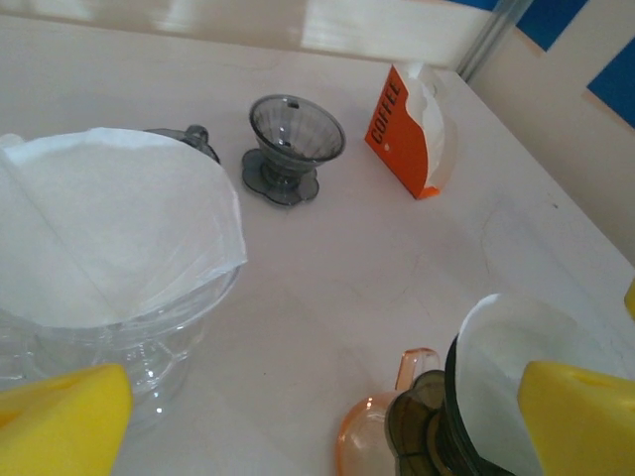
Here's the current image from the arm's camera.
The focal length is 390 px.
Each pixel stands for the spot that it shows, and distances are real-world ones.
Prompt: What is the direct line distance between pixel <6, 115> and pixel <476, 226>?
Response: 57.3 centimeters.

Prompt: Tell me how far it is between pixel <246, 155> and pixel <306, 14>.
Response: 34.6 centimeters.

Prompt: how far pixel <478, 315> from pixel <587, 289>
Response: 45.6 centimeters.

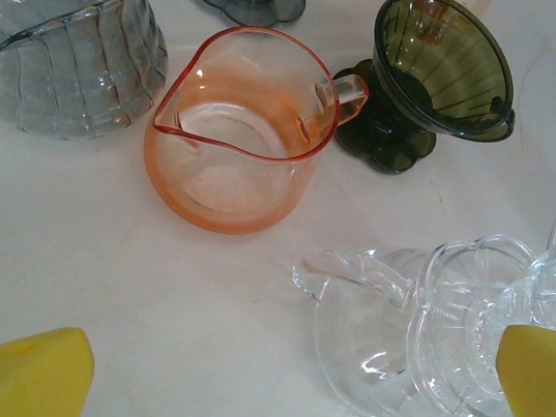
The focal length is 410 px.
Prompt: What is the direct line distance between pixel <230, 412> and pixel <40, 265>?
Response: 12.8 centimeters.

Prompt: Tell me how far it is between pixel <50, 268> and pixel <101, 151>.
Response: 7.2 centimeters.

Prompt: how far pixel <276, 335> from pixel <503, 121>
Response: 19.6 centimeters.

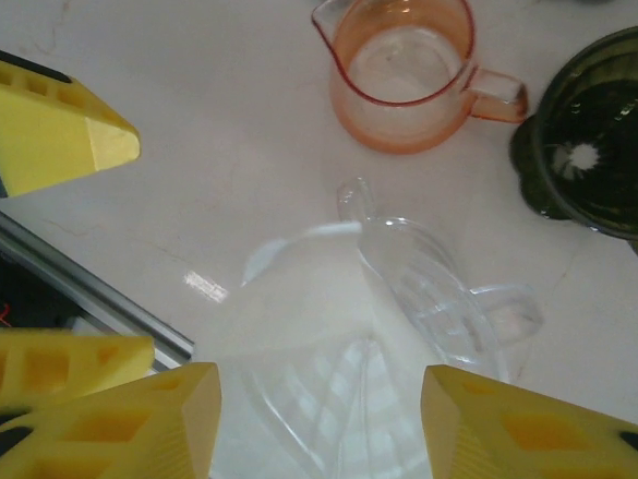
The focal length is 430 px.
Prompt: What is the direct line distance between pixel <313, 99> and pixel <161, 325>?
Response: 22.6 centimeters.

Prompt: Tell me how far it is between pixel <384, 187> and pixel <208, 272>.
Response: 15.8 centimeters.

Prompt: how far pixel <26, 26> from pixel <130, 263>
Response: 23.6 centimeters.

